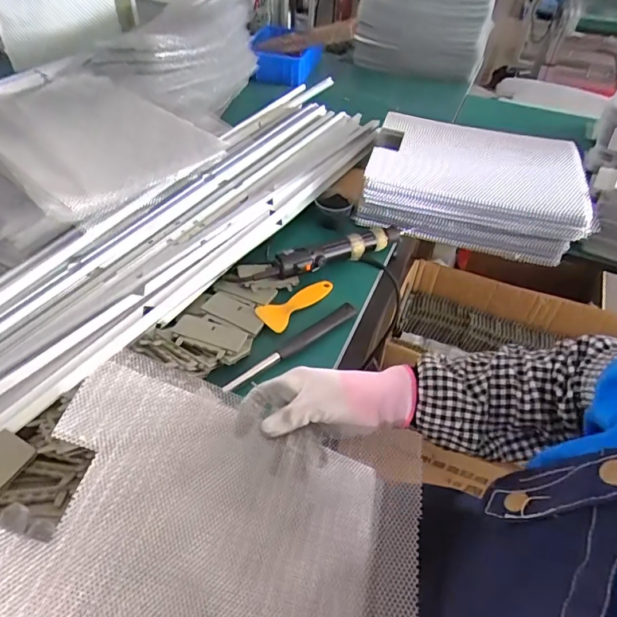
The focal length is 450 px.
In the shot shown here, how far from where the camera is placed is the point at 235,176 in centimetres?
72.8

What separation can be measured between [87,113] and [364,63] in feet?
2.333

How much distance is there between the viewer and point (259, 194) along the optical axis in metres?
0.697

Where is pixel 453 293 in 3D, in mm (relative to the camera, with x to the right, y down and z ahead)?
(288, -29, 895)

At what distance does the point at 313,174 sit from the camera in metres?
0.760

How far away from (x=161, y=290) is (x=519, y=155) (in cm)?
59.5

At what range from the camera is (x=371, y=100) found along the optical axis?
112.2 centimetres

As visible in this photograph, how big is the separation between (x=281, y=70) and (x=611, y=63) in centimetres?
124.9

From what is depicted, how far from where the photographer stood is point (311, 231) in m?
0.771

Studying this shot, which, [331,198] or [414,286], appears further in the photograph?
[414,286]

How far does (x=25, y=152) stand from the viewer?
564mm

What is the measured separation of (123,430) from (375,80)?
1004 mm

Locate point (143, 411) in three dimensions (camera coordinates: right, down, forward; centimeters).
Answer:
(-16.5, 10.3, 45.0)

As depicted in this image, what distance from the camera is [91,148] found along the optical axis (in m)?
0.593

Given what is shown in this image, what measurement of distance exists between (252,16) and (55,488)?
1332 millimetres

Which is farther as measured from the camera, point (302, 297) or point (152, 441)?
point (302, 297)

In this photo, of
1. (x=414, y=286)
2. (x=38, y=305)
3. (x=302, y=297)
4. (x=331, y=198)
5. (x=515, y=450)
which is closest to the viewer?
(x=515, y=450)

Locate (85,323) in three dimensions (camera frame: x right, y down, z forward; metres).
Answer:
(-0.259, 0.017, 0.524)

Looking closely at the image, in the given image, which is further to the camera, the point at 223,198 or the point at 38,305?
the point at 223,198

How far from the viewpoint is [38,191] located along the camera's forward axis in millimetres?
522

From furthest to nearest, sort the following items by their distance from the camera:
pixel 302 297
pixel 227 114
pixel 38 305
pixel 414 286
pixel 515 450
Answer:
pixel 227 114 → pixel 414 286 → pixel 302 297 → pixel 38 305 → pixel 515 450

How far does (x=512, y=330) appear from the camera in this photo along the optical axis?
33.39 inches

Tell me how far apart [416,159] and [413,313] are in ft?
0.965
